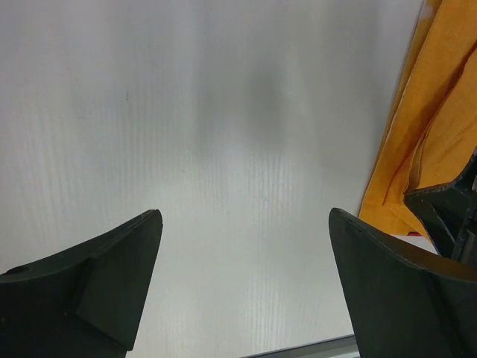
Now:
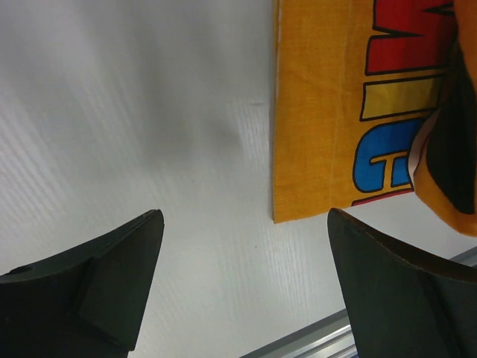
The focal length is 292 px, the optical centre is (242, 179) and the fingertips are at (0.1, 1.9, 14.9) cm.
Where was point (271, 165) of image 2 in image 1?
[366, 186]
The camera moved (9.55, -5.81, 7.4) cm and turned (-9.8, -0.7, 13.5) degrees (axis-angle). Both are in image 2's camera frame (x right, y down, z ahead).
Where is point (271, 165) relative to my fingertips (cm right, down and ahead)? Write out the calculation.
Same point in image 1: (366, 186)
Lens distortion: small
Corrected for the turn = (366, 186) rotated by (9.8, 0.7, -13.5) degrees = (365, 106)
Parallax in x = 365 - 271 = 94 px
Pixels from centre = 365 - 242 = 123 px
Depth = (focal length × move right - pixels from centre × move ahead) / parallax = (292 × 9.55 - 123 × 7.4) / 94 = (2788.6 - 910.2) / 94 = 1878.4 / 94 = 20.0 cm
Right of the camera = (x - centre x) × depth / focal length = (271 - 242) × 20.0 / 292 = 2.0 cm
Down from the camera = (y - centre y) × depth / focal length = (165 - 179) × 20.0 / 292 = -1.0 cm
From the fingertips = (right, down, depth) - fingertips = (2.0, -1.0, 20.0) - (0.1, 1.9, 14.9) = (1.9, -2.9, 5.1) cm
Would closing now pinch that exact spot? no
